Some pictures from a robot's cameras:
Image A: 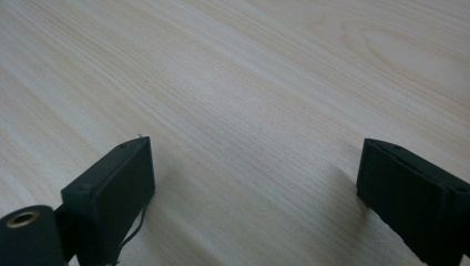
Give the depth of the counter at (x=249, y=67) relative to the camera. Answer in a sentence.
It's about 13.3 cm away.
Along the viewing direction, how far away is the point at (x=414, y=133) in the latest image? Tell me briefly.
Maybe 11.4 cm.
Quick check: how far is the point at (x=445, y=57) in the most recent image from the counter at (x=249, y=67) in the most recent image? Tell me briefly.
Roughly 11.3 cm in a straight line.
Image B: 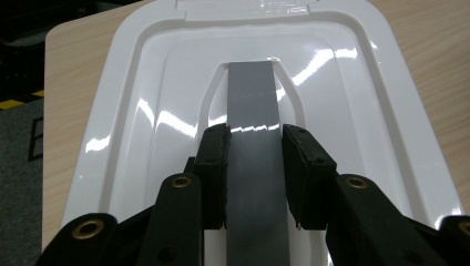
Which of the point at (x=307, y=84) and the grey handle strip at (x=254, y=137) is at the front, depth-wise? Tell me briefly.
The grey handle strip at (x=254, y=137), it seems.
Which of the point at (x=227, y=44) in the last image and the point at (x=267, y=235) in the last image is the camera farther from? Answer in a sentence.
The point at (x=227, y=44) in the last image is more distant.
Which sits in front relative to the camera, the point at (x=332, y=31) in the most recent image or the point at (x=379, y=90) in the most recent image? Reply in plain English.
Looks like the point at (x=379, y=90) in the most recent image.
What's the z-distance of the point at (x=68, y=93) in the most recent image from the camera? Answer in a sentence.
The camera is 27.2 cm from the point at (x=68, y=93) in the most recent image.
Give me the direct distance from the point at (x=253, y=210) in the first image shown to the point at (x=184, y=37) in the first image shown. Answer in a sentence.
The distance is about 10.6 cm.
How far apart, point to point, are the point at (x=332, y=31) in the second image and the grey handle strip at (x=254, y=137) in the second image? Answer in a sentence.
That's roughly 9.4 cm.
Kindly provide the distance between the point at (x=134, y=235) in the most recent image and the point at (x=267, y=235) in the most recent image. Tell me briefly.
Estimated: 4.4 cm.
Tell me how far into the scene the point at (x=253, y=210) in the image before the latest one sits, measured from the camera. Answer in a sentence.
It's about 9.7 cm away.
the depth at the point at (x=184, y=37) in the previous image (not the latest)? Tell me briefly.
About 14.3 cm.
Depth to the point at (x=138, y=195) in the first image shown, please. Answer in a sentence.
The point at (x=138, y=195) in the first image shown sits about 7.5 cm away.
